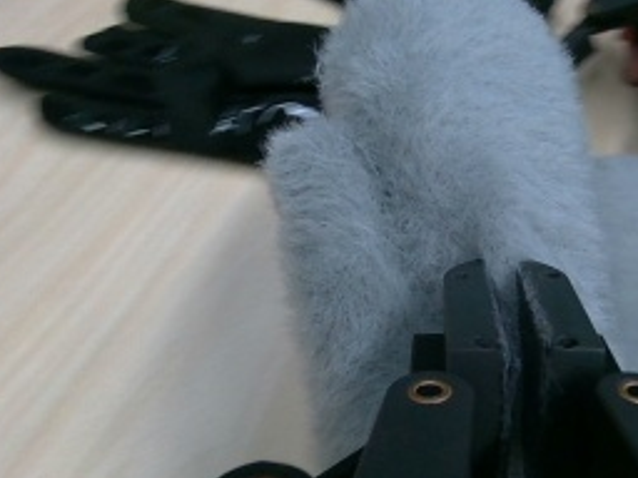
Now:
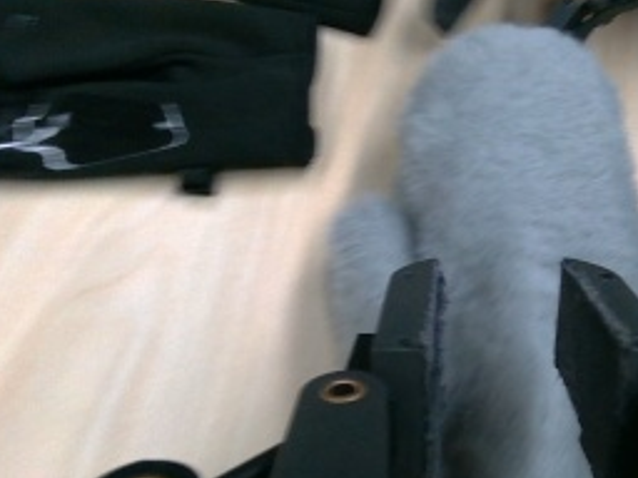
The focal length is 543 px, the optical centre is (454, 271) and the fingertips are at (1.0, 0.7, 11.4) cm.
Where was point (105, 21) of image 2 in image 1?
[311, 44]
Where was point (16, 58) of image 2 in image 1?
[245, 67]
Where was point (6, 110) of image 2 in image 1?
[236, 106]
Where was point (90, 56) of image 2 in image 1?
[301, 70]
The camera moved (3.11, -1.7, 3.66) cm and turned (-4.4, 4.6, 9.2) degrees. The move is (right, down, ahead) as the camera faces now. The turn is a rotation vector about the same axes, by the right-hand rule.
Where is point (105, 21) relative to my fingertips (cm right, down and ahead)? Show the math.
Match in image 1: (311, 44)
Lens distortion: small
Corrected for the turn = (311, 44) rotated by (4.4, -4.6, -9.2) degrees = (217, 18)
Disparity in x = 217 - 105 = 112 px
Pixels from centre = 217 - 454 = -237 px
Depth = (focal length * move right - pixels from centre * move ahead) / disparity = (543 * 3.11 - (-237) * 3.66) / 112 = (1688.73 - (-867.42)) / 112 = 2556.15 / 112 = 22.8 cm
Right of the camera ≈ -14.8 cm
Down from the camera ≈ -10.7 cm
Offset = (right, down, depth) - fingertips = (-14.8, -10.7, 22.8) - (1.0, 0.7, 11.4) = (-15.8, -11.4, 11.4) cm
Between the fingers? no
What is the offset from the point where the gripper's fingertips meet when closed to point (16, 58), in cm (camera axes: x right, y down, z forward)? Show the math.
Match in image 1: (245, 67)
Lens distortion: small
Corrected for the turn = (245, 67) rotated by (4.4, -4.6, -9.2) degrees = (150, 52)
Disparity in x = 150 - 16 = 134 px
Pixels from centre = 150 - 454 = -304 px
Depth = (focal length * move right - pixels from centre * move ahead) / disparity = (543 * 3.11 - (-304) * 3.66) / 134 = (1688.73 - (-1112.64)) / 134 = 2801.37 / 134 = 20.9 cm
Right of the camera ≈ -17.1 cm
Down from the camera ≈ -8.3 cm
Offset = (right, down, depth) - fingertips = (-17.1, -8.3, 20.9) - (1.0, 0.7, 11.4) = (-18.1, -9.0, 9.5) cm
Between the fingers? no
